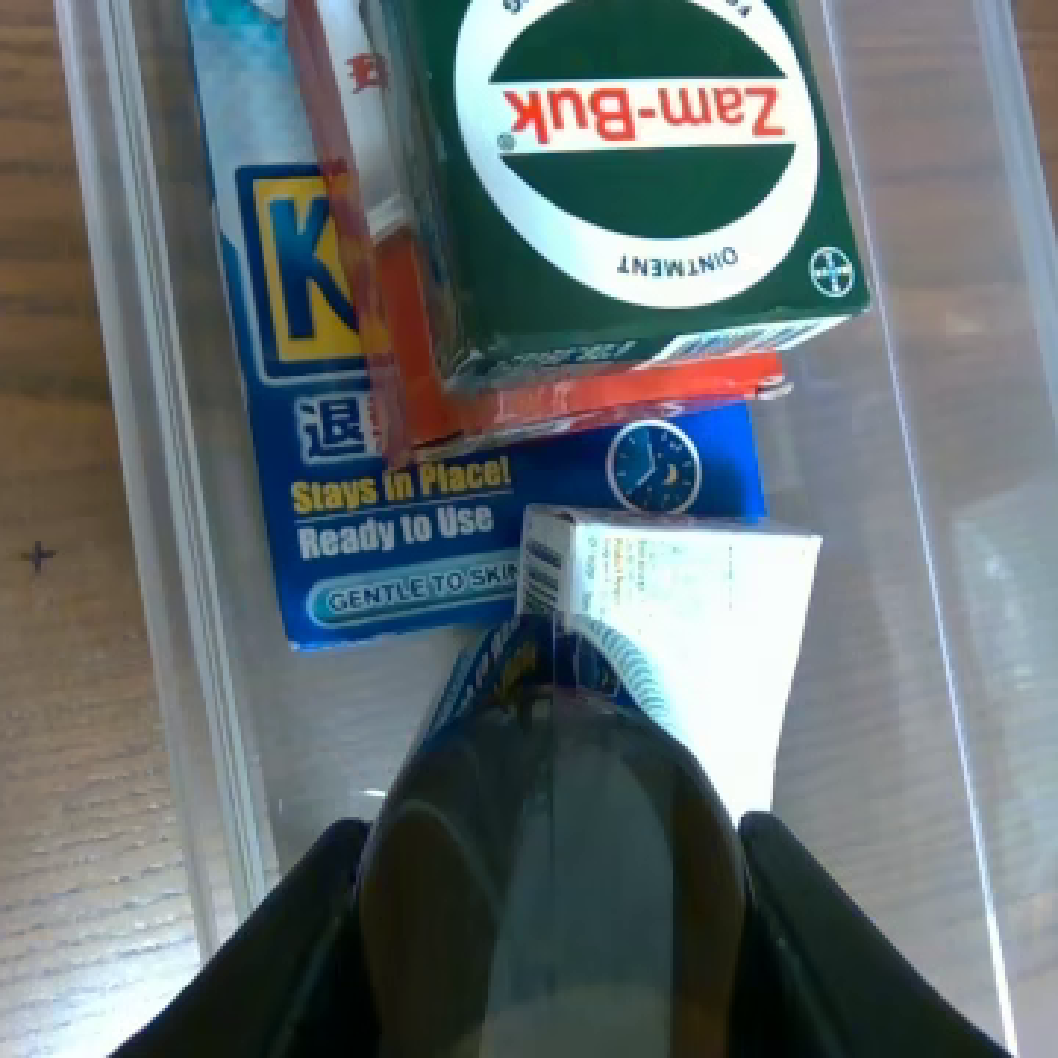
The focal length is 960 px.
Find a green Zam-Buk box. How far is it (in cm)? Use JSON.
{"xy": [624, 180], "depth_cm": 13.1}
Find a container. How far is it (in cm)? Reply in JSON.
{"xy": [971, 806], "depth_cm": 24.8}
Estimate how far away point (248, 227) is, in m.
0.175
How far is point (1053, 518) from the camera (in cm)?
26.4
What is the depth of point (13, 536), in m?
0.188
